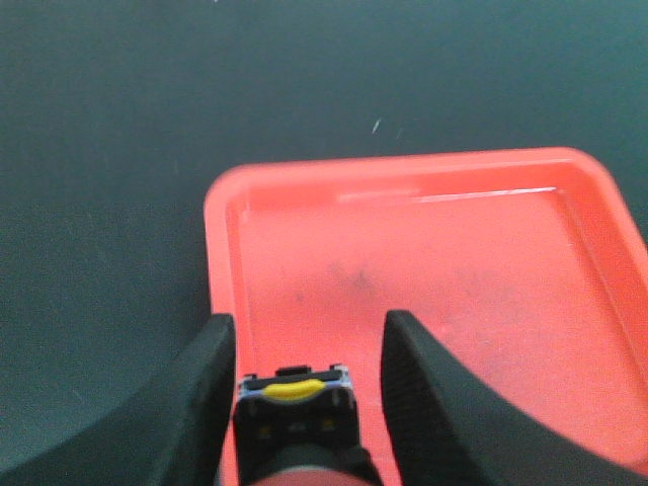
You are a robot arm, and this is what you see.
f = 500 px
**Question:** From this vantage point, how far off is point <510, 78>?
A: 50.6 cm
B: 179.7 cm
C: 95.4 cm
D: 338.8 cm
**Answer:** A: 50.6 cm

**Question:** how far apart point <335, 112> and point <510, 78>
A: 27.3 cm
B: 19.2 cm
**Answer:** B: 19.2 cm

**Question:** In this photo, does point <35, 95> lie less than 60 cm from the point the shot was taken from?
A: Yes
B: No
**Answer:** A: Yes

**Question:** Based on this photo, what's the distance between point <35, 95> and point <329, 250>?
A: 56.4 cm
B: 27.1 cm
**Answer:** B: 27.1 cm

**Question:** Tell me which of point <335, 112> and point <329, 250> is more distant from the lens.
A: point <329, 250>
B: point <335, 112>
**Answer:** B: point <335, 112>

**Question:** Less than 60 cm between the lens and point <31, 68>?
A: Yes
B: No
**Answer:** A: Yes

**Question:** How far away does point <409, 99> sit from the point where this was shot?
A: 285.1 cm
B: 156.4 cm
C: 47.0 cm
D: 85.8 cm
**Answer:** C: 47.0 cm

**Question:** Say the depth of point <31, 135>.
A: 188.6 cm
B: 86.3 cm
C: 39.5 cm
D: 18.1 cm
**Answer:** C: 39.5 cm

